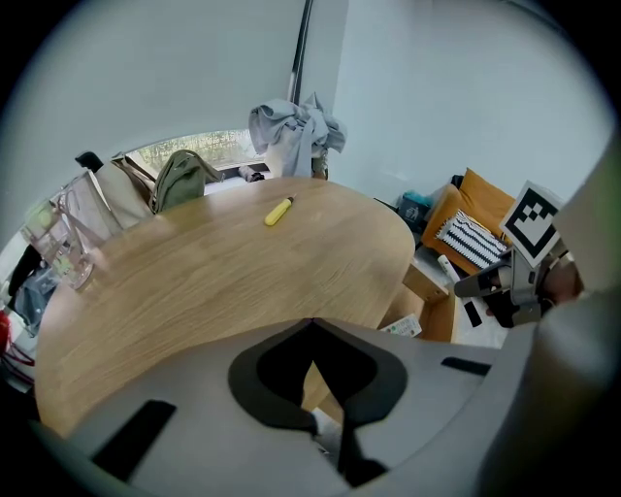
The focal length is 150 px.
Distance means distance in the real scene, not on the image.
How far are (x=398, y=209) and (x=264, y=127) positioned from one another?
135.8 centimetres

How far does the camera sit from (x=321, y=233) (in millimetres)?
276

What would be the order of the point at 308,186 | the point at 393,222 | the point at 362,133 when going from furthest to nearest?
the point at 362,133 > the point at 308,186 > the point at 393,222

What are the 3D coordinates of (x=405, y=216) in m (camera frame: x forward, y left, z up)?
(1.229, -0.894, 0.283)

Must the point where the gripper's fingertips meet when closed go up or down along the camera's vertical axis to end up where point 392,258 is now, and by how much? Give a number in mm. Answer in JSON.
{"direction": "up", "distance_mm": 32}

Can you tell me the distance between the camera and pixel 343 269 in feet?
0.709

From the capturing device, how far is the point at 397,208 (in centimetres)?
138.4

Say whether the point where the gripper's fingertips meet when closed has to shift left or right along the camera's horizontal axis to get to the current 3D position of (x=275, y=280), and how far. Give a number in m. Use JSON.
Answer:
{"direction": "left", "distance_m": 0.055}

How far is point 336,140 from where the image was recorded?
0.509 meters

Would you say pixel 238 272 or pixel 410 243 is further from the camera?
pixel 410 243

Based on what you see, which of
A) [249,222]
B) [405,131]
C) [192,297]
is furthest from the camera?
[405,131]

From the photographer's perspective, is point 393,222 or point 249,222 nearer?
point 249,222

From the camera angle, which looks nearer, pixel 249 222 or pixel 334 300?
pixel 334 300

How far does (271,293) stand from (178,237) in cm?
22.6

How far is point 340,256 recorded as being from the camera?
235mm

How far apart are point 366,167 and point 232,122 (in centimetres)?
105.7

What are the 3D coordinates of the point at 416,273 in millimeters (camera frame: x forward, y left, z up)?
(303, -255, -63)

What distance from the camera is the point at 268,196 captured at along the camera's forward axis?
37.7 cm

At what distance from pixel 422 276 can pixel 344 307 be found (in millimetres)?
256

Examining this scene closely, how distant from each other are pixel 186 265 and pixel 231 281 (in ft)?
0.281

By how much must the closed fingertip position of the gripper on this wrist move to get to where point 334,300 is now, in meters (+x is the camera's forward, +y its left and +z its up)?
(0.066, -0.022, -0.014)

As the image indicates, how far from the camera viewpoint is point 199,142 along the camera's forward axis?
547 millimetres

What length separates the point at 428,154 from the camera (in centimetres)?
99.9

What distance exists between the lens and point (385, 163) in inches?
50.14

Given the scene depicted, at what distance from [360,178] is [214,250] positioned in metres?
1.264

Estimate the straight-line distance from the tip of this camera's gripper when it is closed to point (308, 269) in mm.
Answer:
102

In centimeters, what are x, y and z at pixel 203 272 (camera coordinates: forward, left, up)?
(18.1, 15.3, -3.7)
